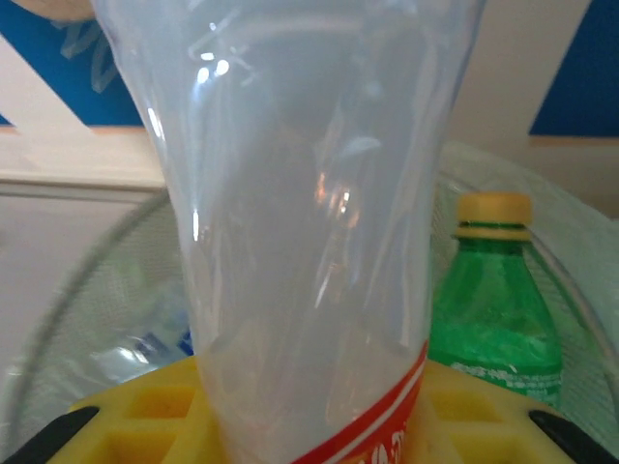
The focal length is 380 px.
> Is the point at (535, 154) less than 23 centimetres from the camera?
No.
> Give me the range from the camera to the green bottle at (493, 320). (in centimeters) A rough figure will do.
15
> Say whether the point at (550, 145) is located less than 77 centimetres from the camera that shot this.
Yes.
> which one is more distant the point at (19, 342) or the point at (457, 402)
point at (19, 342)
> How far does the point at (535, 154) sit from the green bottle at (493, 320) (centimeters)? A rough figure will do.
32
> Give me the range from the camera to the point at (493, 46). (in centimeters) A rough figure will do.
30
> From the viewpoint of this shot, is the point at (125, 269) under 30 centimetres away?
Yes.
